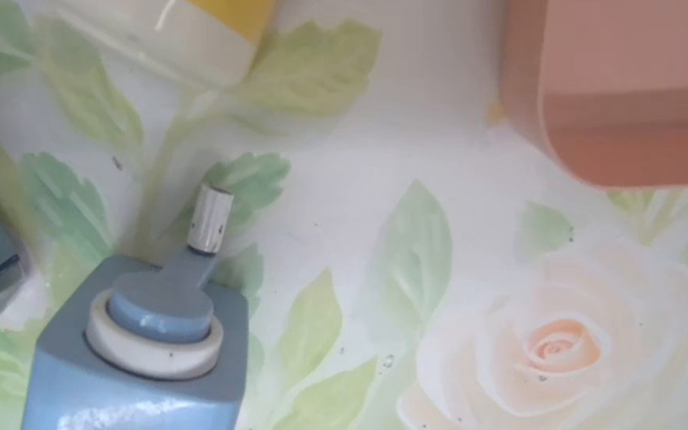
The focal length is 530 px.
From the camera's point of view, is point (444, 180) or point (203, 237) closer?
point (203, 237)

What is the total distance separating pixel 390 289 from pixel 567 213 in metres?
0.070

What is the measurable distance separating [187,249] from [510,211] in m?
0.117

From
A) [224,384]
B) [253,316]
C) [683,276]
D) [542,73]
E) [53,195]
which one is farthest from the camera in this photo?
[683,276]

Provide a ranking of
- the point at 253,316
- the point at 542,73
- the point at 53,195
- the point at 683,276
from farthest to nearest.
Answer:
the point at 683,276
the point at 253,316
the point at 53,195
the point at 542,73

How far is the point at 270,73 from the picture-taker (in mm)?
178

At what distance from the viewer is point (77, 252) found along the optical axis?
0.180 m

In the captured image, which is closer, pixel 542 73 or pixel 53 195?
pixel 542 73

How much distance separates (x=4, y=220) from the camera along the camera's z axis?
17.3cm

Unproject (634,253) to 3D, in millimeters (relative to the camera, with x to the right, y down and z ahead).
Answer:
(109, 16, 215)

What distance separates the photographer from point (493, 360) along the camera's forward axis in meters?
0.218

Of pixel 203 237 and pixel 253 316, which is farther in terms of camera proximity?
pixel 253 316

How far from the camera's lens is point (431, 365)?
0.214 meters

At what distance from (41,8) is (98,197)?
2.21 inches

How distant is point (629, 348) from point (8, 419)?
10.01 inches

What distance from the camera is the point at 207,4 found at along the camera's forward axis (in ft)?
0.314

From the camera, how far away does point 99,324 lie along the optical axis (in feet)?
0.397

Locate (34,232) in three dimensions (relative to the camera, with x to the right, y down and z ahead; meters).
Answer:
(-0.110, 0.006, 0.176)

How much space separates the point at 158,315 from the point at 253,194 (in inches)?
2.74

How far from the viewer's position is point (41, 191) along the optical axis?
174 mm

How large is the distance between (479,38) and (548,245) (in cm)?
7.5

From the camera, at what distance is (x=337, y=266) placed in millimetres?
198

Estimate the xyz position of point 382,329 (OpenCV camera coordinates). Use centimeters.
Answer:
(1.4, 4.3, 20.7)
